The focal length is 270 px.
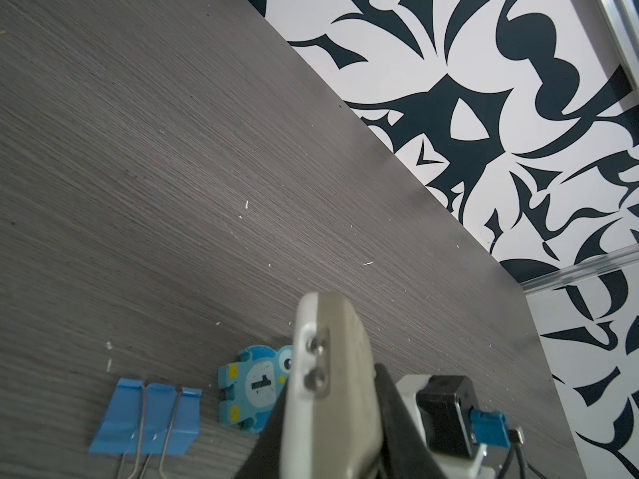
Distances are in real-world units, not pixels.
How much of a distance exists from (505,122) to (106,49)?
2.225ft

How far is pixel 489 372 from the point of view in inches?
18.75

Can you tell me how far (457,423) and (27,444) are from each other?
226mm

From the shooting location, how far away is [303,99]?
0.463m

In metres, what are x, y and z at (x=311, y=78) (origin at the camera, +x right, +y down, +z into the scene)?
(-0.013, -0.295, 0.517)

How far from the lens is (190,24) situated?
0.361 meters

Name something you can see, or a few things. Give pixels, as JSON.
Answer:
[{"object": "remote control", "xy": [328, 373]}]

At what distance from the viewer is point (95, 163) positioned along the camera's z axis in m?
0.224

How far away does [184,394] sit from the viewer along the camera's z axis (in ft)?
0.629

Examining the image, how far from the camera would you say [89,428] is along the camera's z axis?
0.167m

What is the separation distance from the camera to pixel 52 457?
156 millimetres

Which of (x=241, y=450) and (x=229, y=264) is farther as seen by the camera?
(x=229, y=264)

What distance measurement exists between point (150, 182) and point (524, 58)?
0.636m

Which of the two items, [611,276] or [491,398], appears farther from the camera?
[611,276]

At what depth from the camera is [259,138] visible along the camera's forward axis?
0.354 metres

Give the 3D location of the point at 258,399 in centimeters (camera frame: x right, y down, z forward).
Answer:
(-4.4, 11.2, 20.8)

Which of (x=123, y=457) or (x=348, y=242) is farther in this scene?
(x=348, y=242)

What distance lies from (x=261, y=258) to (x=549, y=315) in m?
0.939
